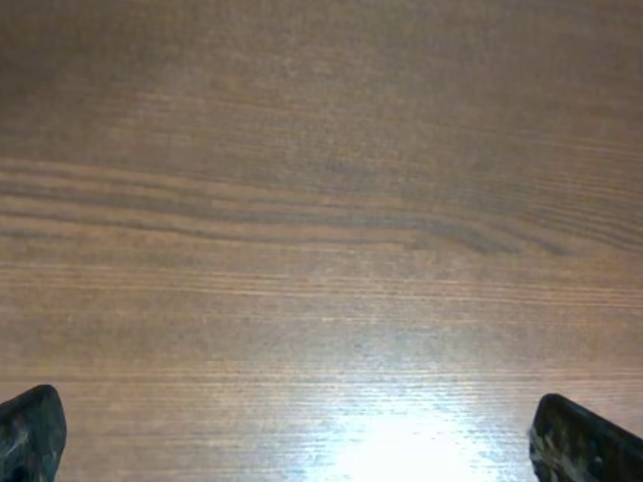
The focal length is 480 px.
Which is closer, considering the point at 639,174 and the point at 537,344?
the point at 537,344

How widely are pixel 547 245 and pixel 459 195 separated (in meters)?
0.066

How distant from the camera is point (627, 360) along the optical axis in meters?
0.306

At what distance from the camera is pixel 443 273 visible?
0.897ft

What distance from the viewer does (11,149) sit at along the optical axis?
0.218m

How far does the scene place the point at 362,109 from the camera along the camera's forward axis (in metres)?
0.263

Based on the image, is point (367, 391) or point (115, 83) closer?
point (115, 83)

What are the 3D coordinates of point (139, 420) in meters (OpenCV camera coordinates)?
(-0.090, 0.088, 0.230)

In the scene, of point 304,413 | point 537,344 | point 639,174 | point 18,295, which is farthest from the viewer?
point 639,174

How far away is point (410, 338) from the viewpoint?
268mm

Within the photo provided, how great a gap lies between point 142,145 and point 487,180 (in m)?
0.191

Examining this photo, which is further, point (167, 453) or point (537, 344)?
point (537, 344)

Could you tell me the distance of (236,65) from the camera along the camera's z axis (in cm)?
24.6

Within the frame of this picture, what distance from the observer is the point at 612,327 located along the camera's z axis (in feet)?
0.995

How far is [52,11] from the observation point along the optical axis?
22.3 centimetres

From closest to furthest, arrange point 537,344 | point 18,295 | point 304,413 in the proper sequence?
point 18,295 < point 304,413 < point 537,344

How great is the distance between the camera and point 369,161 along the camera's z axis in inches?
10.36

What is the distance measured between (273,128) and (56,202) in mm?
112

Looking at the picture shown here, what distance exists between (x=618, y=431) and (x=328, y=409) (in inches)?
7.60

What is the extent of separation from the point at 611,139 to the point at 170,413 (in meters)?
0.305

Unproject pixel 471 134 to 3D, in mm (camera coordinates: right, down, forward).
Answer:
(86, -61, 280)

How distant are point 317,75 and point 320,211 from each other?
0.238 ft

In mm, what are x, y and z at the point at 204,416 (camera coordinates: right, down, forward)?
(-59, 89, 238)
